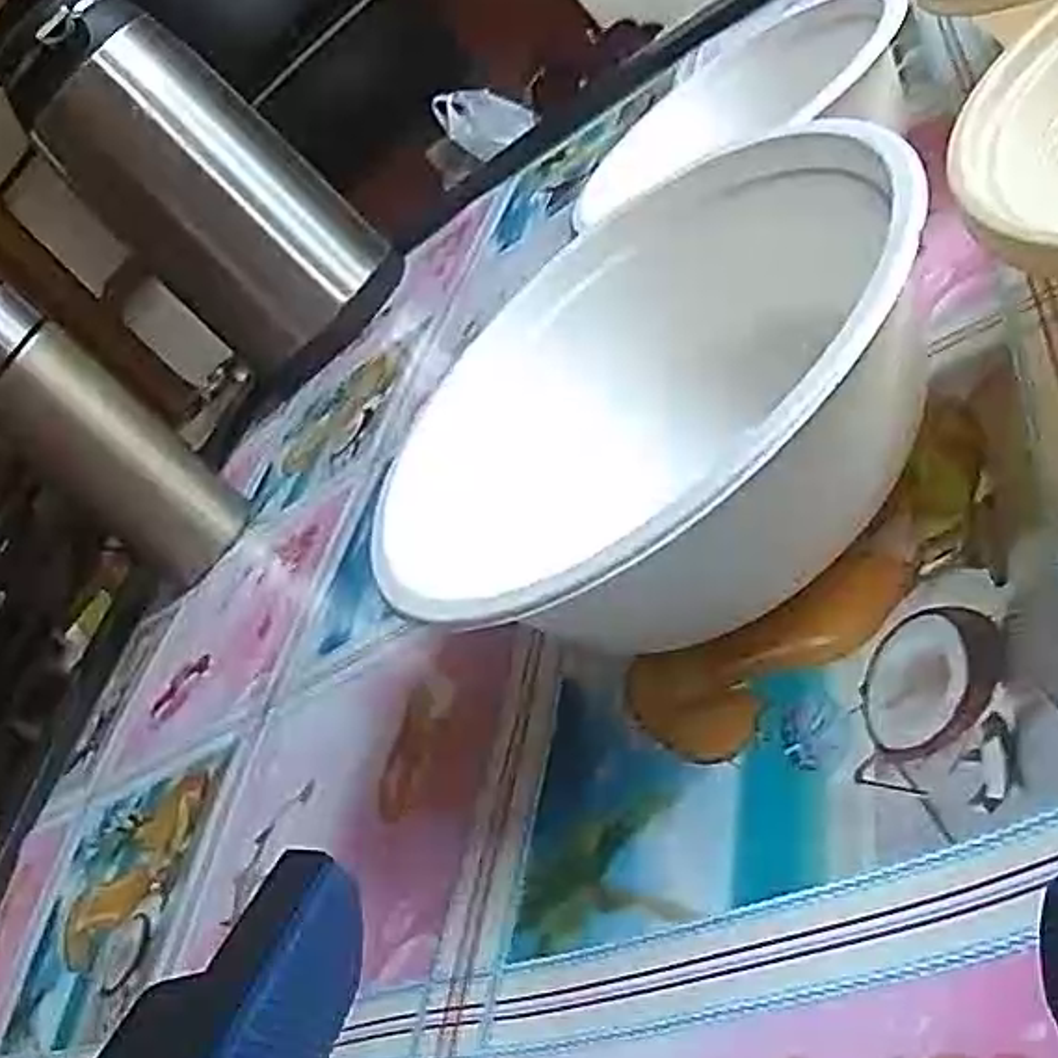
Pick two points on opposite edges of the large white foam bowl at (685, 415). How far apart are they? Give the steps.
True span ≈ 12.1 cm
Edge pixels: (476, 624), (923, 177)
Span in pixels = sqrt((923 - 476)^2 + (624 - 177)^2) = 632 px
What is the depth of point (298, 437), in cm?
60.7
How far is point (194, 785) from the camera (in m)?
0.39
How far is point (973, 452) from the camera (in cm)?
23.3
